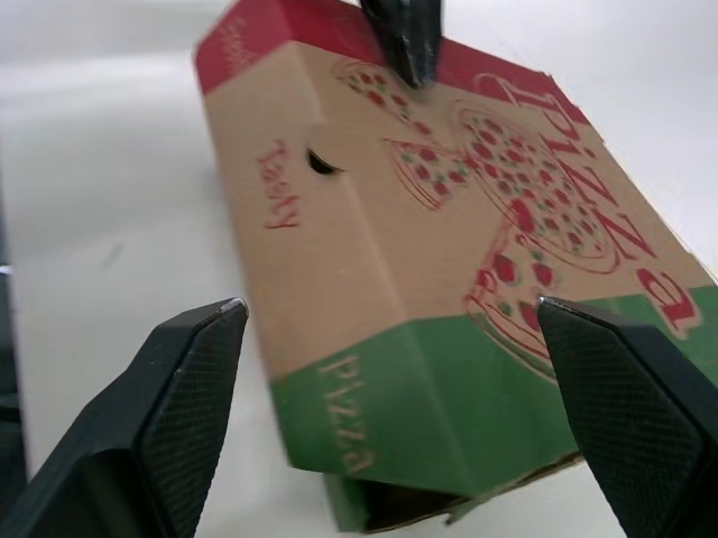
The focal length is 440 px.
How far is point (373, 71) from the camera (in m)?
0.183
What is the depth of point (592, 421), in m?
0.081
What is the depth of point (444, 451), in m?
0.101
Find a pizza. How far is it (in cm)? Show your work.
Pixel: (512, 165)
Edge pixels: (464, 106), (601, 272)
Apparent span = √((601 - 464)² + (272 - 106)²) = 215 px
True span ≈ 9.8 cm
Distance = focal length · true span / apparent span = 440 · 9.8 / 215 = 20.1 cm
